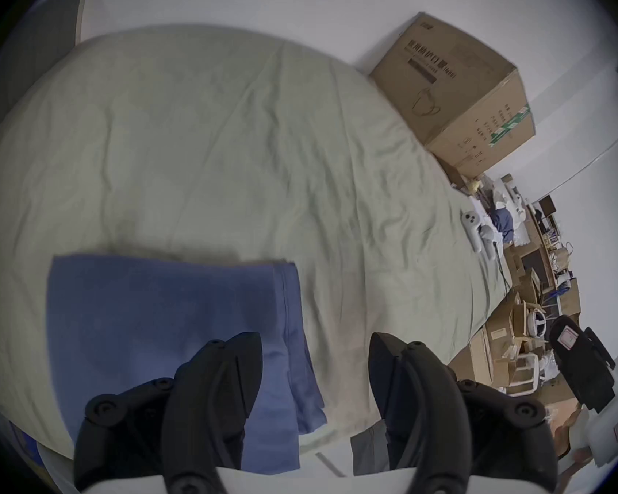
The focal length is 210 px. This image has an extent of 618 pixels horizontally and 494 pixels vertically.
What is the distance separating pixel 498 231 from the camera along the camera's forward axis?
2.219 ft

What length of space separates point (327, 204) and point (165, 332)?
0.23 meters

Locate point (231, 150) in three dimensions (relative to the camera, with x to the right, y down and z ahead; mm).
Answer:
(-100, -124, 237)

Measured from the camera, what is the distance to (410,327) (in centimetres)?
25.8

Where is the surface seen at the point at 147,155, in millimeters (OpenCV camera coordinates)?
(-193, -107, 182)

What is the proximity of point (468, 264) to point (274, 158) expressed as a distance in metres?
0.51

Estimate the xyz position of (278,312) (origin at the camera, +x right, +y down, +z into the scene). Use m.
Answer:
(-0.027, 0.057, 0.174)

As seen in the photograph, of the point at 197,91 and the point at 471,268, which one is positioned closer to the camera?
the point at 197,91

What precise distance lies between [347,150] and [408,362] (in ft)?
1.17

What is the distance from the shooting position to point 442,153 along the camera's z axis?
2.151ft

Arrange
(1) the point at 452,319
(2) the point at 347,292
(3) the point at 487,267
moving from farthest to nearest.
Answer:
1. (3) the point at 487,267
2. (1) the point at 452,319
3. (2) the point at 347,292

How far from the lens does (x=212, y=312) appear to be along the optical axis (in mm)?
148

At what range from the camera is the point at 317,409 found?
15.2 centimetres

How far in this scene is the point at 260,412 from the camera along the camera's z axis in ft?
0.42

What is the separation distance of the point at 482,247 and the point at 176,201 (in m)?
0.82

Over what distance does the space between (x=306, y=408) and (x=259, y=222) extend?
190mm

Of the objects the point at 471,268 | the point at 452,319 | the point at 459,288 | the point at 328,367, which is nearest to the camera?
the point at 328,367

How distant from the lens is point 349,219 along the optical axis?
279 millimetres

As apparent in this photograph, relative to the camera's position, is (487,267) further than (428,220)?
Yes

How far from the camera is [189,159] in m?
0.21

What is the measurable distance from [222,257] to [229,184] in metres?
0.09

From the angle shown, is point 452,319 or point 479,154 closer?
point 452,319

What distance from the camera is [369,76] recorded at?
2.646 feet
